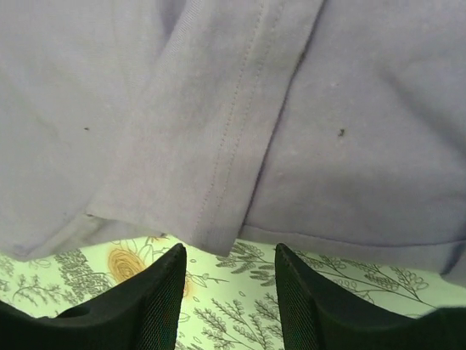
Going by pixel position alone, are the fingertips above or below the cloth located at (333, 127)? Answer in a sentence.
In the picture, the fingertips are below the cloth located at (333, 127).

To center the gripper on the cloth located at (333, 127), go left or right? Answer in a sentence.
For alignment with the cloth located at (333, 127), the direction of travel is right.

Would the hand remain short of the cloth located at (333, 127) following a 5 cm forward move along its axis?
No

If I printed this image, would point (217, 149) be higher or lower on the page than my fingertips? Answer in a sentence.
In the image, point (217, 149) appears higher than the fingertips.

